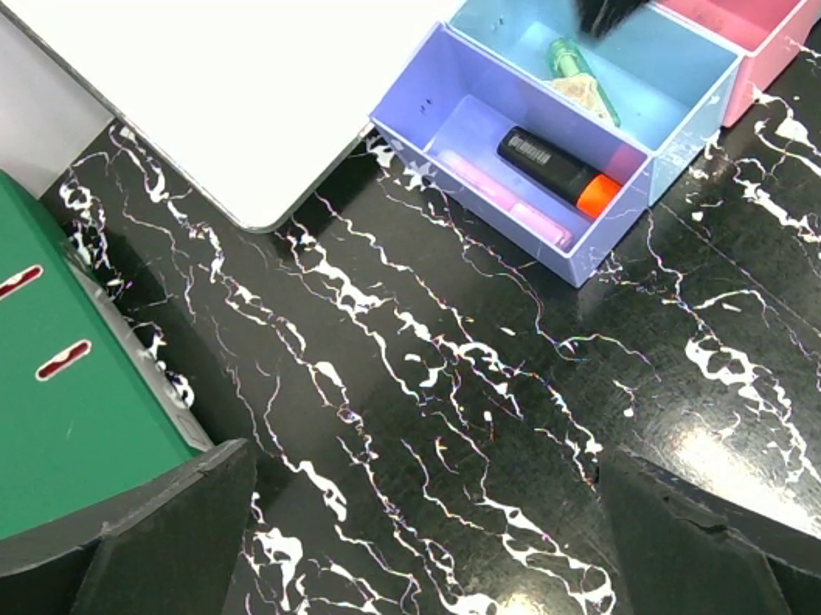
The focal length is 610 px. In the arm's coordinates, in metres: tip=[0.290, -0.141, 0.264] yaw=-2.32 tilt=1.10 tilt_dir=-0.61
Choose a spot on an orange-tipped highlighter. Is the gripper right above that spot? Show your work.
Orange-tipped highlighter: pixel (567, 177)
Where the gripper would land: (537, 492)
Error right in the image ≈ 0.029 m
Error up in the image ≈ 0.202 m
Image right, in the arm's axes = (cos(yaw), sin(yaw)) = (cos(-2.32), sin(-2.32)) = (-0.681, -0.732)
Image up, in the arm's axes = (-sin(yaw), cos(yaw)) = (0.732, -0.681)
Move = error right × image right + error up × image up = 0.029 × (-0.681, -0.732) + 0.202 × (0.732, -0.681) = (0.128, -0.159) m
Goal = tip + move = (0.290, -0.141) + (0.128, -0.159) = (0.418, -0.300) m
Distance to move = √(0.128² + (-0.159)²) = 0.204 m
Lined up (within 0.02 m)? 0.204 ≥ 0.02, so no
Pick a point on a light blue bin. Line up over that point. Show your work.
Light blue bin: pixel (668, 76)
Where the gripper would land: (537, 492)
Error right in the image ≈ 0.096 m
Error up in the image ≈ 0.260 m
Image right, in the arm's axes = (cos(yaw), sin(yaw)) = (cos(-2.32), sin(-2.32)) = (-0.681, -0.732)
Image up, in the arm's axes = (-sin(yaw), cos(yaw)) = (0.732, -0.681)
Move = error right × image right + error up × image up = 0.096 × (-0.681, -0.732) + 0.260 × (0.732, -0.681) = (0.125, -0.247) m
Goal = tip + move = (0.290, -0.141) + (0.125, -0.247) = (0.415, -0.388) m
Distance to move = √(0.125² + (-0.247)²) = 0.277 m
Lined up already (within 0.02 m)? 0.277 ≥ 0.02, so no
